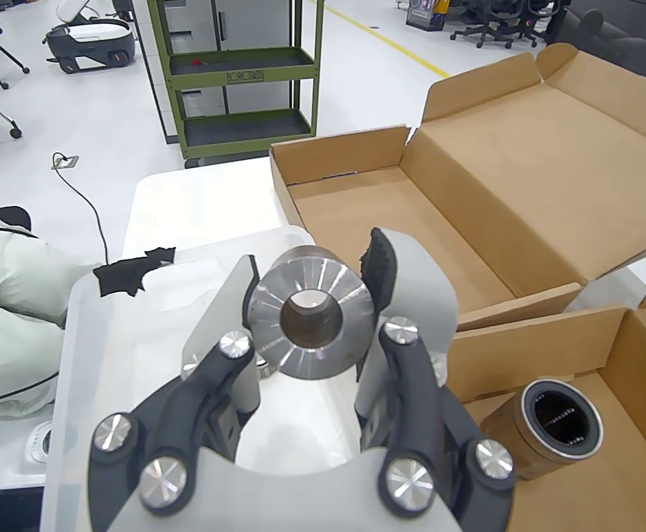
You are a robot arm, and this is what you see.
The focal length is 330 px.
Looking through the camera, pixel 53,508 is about 15 centimetres away.
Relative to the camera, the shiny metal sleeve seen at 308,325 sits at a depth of 11 centimetres.
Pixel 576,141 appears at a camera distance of 39 centimetres.
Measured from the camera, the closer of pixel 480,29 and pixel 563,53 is pixel 563,53.
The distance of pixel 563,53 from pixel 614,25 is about 309 centimetres.
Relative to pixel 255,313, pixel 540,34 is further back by 311 centimetres.
